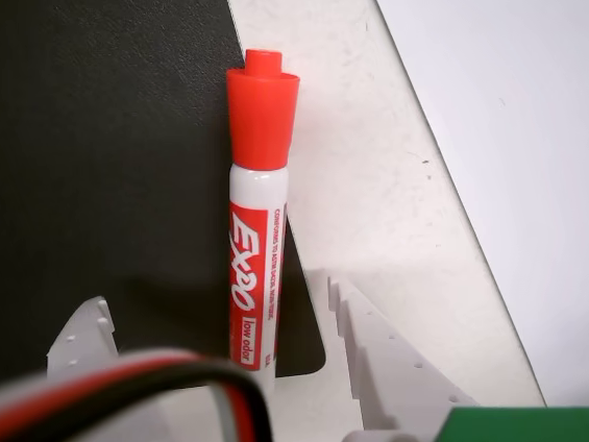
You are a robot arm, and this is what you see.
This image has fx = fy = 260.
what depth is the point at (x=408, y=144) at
Maybe 0.080 metres.
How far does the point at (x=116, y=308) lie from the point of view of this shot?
That's 0.115 metres.
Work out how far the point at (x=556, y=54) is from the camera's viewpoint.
It's about 0.067 metres away.
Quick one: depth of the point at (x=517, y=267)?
That's 0.098 metres.
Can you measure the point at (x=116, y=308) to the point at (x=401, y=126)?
approx 0.136 metres
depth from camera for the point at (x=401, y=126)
Approximately 0.078 metres.
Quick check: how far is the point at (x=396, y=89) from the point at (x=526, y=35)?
Straight line: 0.035 metres.
